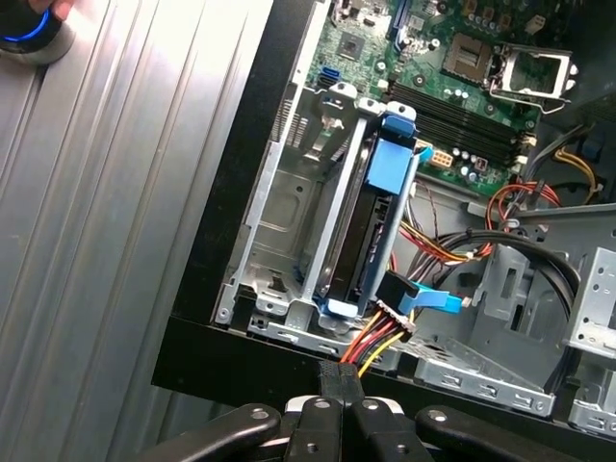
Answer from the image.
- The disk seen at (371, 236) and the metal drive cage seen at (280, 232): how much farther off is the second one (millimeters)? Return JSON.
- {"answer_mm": 146}
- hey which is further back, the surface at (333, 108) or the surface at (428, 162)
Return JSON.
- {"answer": "surface at (428, 162)"}
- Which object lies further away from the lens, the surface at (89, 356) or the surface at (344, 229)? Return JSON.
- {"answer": "surface at (89, 356)"}
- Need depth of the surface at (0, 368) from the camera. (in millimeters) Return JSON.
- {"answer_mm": 334}
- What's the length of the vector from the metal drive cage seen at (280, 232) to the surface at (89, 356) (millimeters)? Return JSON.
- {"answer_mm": 207}
